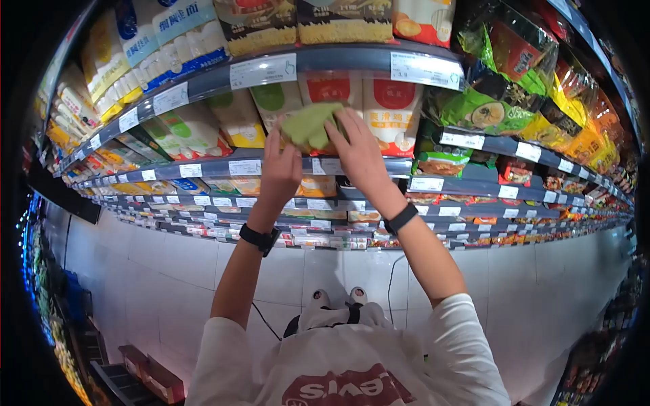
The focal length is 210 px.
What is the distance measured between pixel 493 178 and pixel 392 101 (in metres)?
0.462

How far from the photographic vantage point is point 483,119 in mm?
236

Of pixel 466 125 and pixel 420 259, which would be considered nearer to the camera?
pixel 466 125

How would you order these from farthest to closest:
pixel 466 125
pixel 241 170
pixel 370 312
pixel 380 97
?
pixel 370 312 > pixel 241 170 > pixel 380 97 > pixel 466 125

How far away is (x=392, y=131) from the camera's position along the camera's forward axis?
14.98 inches

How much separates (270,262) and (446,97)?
152.8 centimetres

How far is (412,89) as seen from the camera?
288 mm

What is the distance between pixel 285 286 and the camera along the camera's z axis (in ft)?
4.839

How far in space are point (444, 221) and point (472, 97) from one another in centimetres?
87.0

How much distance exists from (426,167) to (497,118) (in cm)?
24.5

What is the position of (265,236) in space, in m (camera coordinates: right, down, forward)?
(-0.130, 0.057, 0.372)

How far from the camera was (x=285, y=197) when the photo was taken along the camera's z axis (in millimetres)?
386

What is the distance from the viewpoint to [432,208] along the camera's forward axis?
2.393 feet

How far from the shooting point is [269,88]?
1.009ft

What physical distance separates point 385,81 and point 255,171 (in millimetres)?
366

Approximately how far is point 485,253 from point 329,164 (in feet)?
5.762

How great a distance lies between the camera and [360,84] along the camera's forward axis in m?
0.307

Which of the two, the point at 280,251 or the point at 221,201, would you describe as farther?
the point at 280,251

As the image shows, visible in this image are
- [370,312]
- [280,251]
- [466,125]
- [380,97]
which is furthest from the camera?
[280,251]

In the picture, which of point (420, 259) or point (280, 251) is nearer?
point (420, 259)

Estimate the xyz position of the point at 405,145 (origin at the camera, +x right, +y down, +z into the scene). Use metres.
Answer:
(0.150, -0.128, 0.407)

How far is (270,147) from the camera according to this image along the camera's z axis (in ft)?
1.214

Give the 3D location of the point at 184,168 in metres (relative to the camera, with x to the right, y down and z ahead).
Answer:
(-0.454, -0.113, 0.502)
